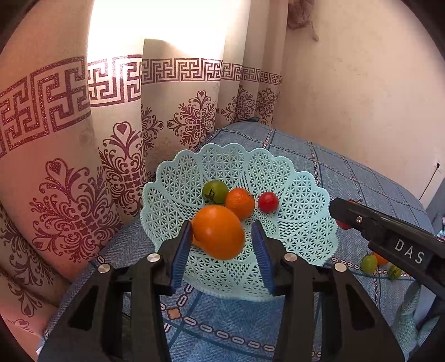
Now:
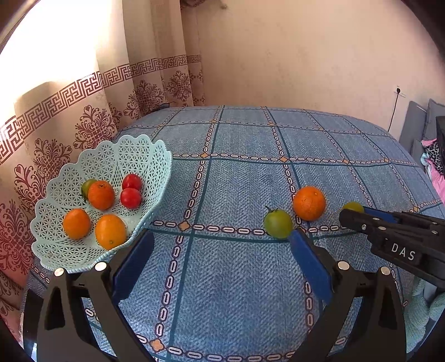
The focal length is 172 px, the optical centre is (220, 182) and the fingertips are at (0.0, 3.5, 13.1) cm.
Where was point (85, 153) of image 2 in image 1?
[210, 146]
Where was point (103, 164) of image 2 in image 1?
[227, 167]
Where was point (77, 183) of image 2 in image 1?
[193, 176]
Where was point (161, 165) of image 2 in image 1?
[305, 195]
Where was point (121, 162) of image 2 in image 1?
[249, 173]
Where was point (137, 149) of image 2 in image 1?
[273, 167]
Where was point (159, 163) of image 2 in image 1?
[302, 193]
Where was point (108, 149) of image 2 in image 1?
[238, 154]
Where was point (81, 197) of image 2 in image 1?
[196, 193]
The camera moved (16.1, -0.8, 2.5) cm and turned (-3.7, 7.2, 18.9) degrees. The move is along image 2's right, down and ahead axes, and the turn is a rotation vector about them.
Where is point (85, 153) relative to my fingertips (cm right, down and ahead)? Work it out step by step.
Same point in image 1: (210, 146)
Lens distortion: too large to triangulate
Depth ≈ 21.5 cm
Right of the camera ≈ -22.4 cm
Down from the camera ≈ -4.9 cm
From the fingertips = (right, down, depth) − fingertips = (-22.4, -4.9, 21.5) − (0.0, 3.5, 13.1) = (-22.4, -8.4, 8.4) cm
If I closed now, would that point be between the fingertips? no
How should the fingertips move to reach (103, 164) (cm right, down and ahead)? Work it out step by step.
Same point in image 1: (227, 167)
Lens distortion: too large to triangulate
Depth ≈ 23.3 cm
Right of the camera ≈ -19.3 cm
Down from the camera ≈ -2.9 cm
From the fingertips = (right, down, depth) − fingertips = (-19.3, -2.9, 23.3) − (0.0, 3.5, 13.1) = (-19.3, -6.4, 10.2) cm
If I closed now, would that point be between the fingertips? no
